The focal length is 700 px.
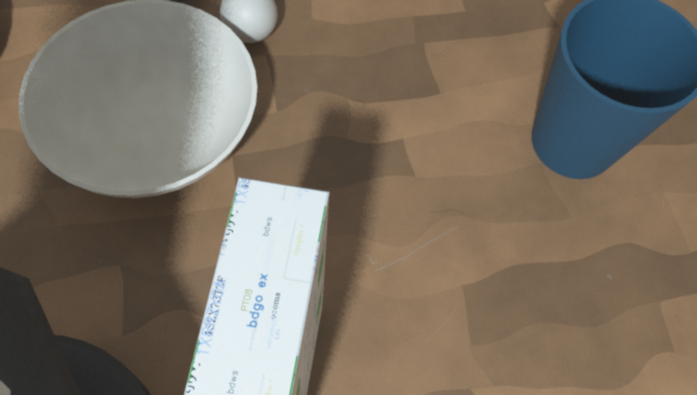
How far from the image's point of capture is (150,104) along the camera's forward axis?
476 millimetres

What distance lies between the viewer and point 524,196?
46.5 cm

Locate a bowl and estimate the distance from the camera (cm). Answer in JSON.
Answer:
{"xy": [138, 98], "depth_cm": 47.7}

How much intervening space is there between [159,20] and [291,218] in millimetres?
258

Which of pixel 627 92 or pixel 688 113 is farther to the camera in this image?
pixel 688 113

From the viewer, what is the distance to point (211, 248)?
1.436 feet

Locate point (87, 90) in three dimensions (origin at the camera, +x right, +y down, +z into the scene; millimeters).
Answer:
(-174, -71, 470)

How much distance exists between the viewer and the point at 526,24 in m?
0.528

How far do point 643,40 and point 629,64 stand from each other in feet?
0.067

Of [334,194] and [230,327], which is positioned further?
[334,194]

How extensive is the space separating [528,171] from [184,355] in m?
0.250

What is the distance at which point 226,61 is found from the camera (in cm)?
47.0

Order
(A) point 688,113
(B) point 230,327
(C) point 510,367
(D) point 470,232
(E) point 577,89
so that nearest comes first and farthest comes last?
1. (B) point 230,327
2. (E) point 577,89
3. (C) point 510,367
4. (D) point 470,232
5. (A) point 688,113

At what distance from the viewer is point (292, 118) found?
482 millimetres

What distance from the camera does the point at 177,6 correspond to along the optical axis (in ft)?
1.526

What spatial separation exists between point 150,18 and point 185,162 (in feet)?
0.336

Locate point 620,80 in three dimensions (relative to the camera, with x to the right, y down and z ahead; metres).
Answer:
(0.177, -0.076, 0.459)

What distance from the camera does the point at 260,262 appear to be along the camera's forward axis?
26.7 centimetres

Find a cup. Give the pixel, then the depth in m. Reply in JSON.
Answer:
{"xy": [622, 69], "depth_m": 0.453}
